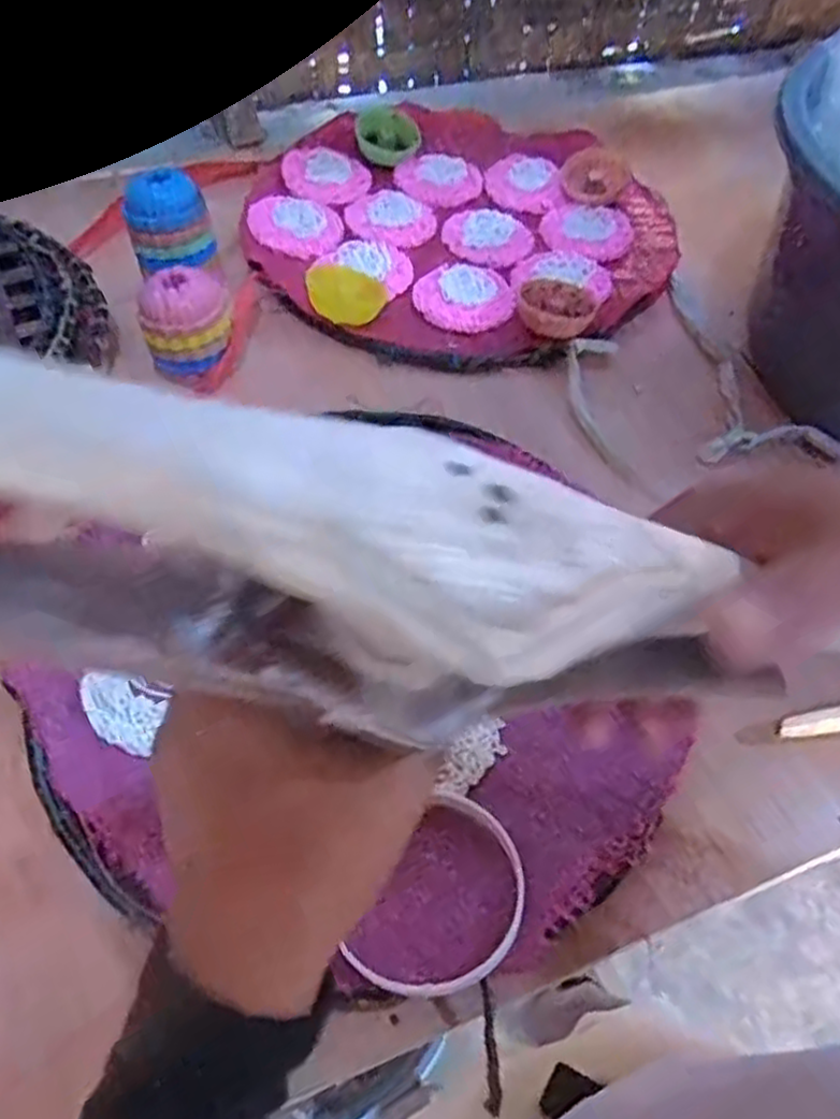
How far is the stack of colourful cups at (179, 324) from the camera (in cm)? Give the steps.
Edges: (184, 266), (184, 382)
Real span ≈ 8.2 cm
Apparent span = 382 - 266 = 116 px
Focal length ≈ 760 px
Depth = focal length * real span / apparent span = 760 * 8.2 / 116 = 53.7 cm
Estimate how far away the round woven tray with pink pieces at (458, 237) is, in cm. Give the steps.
Edges: (245, 202), (672, 278)
Real span ≈ 37.6 cm
Apparent span = sqrt((672 - 245)^2 + (278 - 202)^2) = 434 px
Depth = focal length * real span / apparent span = 760 * 37.6 / 434 = 65.8 cm
